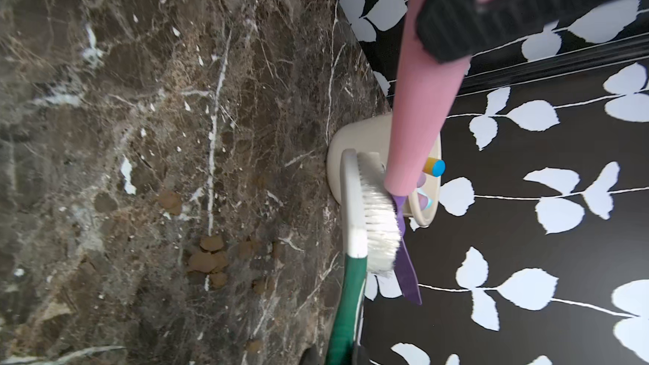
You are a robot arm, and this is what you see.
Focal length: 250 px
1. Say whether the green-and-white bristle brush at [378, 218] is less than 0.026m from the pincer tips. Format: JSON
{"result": false}
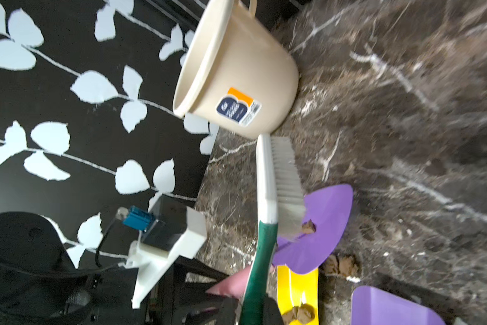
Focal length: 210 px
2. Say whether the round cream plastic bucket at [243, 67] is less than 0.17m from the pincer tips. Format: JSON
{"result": false}
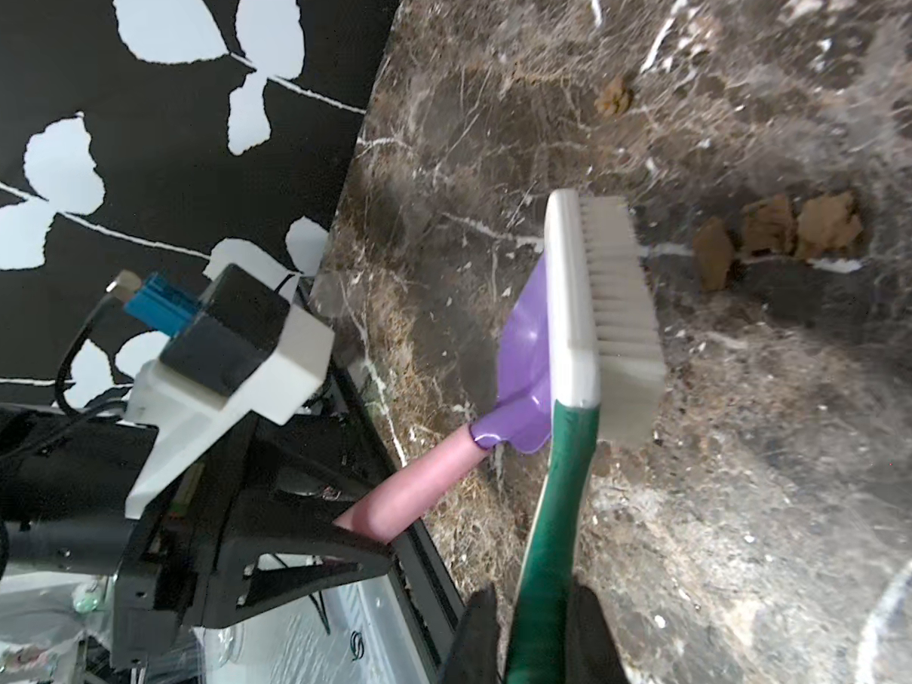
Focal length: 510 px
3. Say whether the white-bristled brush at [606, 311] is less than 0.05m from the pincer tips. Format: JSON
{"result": false}
